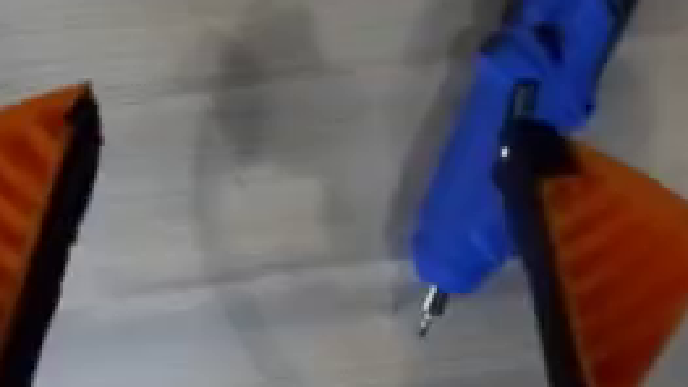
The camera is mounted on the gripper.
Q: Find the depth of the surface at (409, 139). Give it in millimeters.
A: 437 mm from the camera.
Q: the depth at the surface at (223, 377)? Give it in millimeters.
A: Looks like 450 mm.
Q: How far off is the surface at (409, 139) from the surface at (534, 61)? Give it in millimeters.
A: It's about 72 mm.
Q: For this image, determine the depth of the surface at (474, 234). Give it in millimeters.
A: The depth is 401 mm.
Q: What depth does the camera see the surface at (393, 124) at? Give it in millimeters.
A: Maybe 435 mm.
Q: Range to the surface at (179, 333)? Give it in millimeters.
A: Roughly 446 mm from the viewpoint.
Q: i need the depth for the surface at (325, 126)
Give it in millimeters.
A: Approximately 434 mm.
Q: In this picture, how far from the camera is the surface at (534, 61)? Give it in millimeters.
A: It's roughly 392 mm from the lens.
